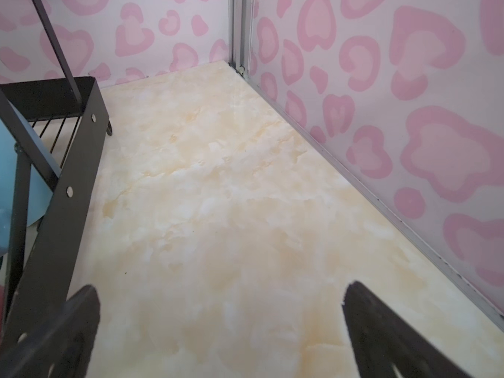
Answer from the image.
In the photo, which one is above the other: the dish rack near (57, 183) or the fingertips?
the dish rack near (57, 183)

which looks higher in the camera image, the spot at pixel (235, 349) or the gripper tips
the gripper tips

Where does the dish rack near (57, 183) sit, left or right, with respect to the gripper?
left

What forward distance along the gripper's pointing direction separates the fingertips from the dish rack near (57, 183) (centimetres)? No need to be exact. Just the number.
9

